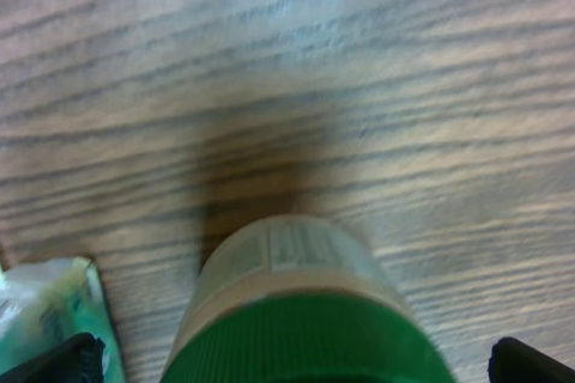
Where do I need to move, side to side and up and down, to be pointing at the green-lidded jar in centimeters? Leave out the unit. Count left and down as positive.

0.0, -2.1

